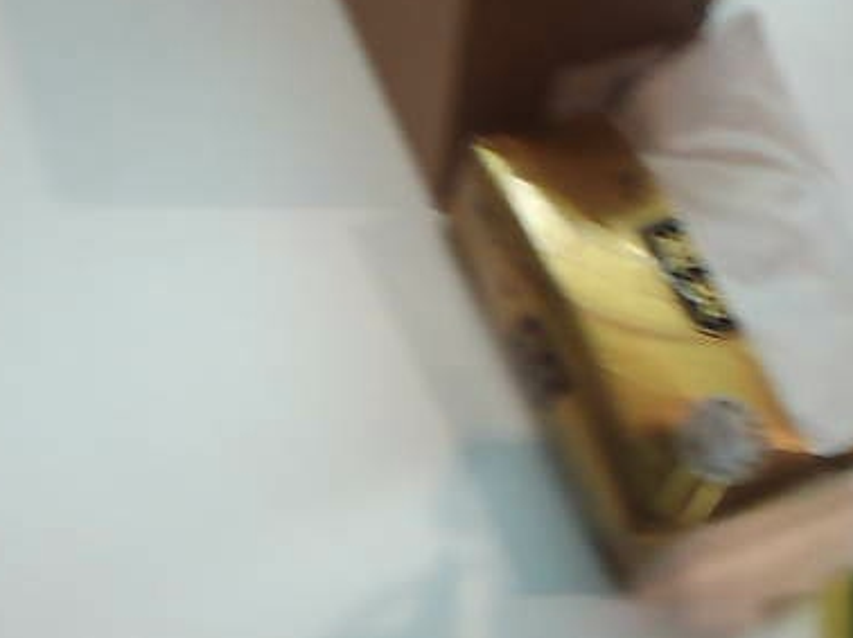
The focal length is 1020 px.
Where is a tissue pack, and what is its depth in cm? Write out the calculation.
Pixel: (671, 429)
Opposite edges: (596, 122), (778, 493)
Size in the image = √((778 − 596)² + (493 − 122)²) = 413 px
Actual size ≈ 12.3 cm
Depth = focal length × actual size ÷ size in the image = 1020 × 12.3 ÷ 413 = 30.4 cm
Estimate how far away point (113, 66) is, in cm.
37.7
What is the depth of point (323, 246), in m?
0.357
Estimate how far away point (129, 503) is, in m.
0.309
